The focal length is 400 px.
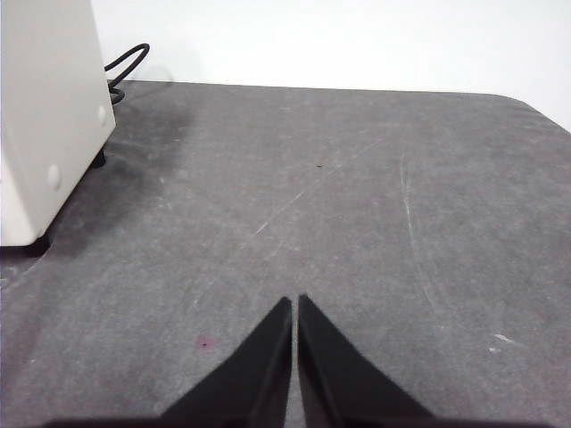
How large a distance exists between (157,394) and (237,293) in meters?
0.08

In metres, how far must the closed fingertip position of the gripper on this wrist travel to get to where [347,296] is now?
0.17

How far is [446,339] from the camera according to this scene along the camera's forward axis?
10.19 inches

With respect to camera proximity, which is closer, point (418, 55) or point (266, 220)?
point (266, 220)

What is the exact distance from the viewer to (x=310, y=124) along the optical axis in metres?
0.55

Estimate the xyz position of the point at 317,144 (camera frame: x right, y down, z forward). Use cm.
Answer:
(3.0, -8.5, 49.7)

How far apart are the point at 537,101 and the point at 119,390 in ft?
2.53

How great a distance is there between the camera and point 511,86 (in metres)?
0.69

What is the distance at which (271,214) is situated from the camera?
36.5 centimetres

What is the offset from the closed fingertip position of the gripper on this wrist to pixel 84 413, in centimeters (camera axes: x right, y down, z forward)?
(-10.8, 7.4, 8.4)

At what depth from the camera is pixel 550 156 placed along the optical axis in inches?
19.71

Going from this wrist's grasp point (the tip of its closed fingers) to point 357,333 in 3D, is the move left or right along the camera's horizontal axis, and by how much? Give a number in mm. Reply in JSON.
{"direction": "right", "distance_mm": 41}

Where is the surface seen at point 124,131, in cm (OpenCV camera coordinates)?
(-20.6, -10.0, 49.5)

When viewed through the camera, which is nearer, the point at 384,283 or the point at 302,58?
the point at 384,283

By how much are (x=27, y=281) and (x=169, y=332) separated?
0.376 ft

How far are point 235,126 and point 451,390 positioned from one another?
40.5 cm

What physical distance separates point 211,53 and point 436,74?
1.227 feet

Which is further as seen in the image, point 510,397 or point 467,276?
point 467,276

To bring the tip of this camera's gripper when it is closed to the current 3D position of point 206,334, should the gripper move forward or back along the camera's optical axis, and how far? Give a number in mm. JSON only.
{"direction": "forward", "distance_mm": 129}

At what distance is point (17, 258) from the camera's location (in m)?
0.30

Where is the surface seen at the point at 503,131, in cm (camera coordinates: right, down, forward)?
(29.3, -11.3, 56.1)

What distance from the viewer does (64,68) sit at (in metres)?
0.31

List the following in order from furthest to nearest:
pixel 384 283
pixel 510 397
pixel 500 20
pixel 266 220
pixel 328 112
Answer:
pixel 500 20 > pixel 328 112 > pixel 266 220 > pixel 384 283 > pixel 510 397

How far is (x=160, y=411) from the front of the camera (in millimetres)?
210

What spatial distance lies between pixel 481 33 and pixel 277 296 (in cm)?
58.6

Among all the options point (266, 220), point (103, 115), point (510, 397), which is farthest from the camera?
point (103, 115)

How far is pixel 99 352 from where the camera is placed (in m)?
0.24
